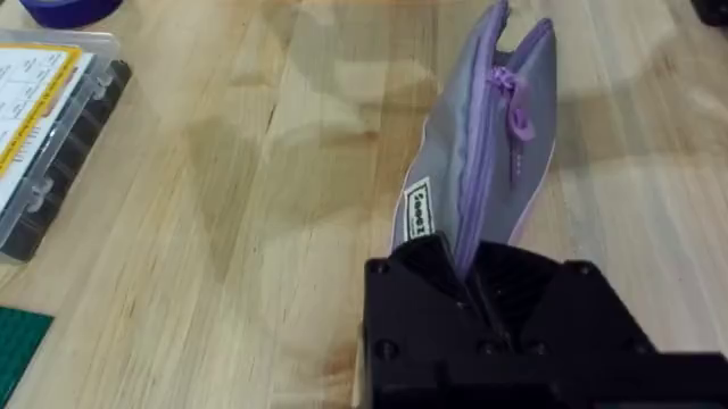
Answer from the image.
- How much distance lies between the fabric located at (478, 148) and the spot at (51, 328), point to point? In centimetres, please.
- About 28.3 cm, straight-line.
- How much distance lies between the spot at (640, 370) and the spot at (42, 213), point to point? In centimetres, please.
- About 35.3 cm, straight-line.
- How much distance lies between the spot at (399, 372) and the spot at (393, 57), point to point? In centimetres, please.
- About 32.2 cm, straight-line.
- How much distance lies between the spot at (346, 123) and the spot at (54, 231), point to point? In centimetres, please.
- About 22.9 cm, straight-line.
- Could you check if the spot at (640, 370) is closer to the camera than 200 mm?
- yes
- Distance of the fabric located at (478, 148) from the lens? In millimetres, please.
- Close to 198 mm.
